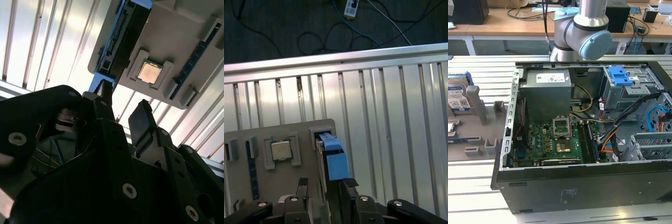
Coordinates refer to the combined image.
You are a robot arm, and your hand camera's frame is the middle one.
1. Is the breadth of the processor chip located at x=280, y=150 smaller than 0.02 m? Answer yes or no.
no
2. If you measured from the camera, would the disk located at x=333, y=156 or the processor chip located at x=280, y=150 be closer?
the disk
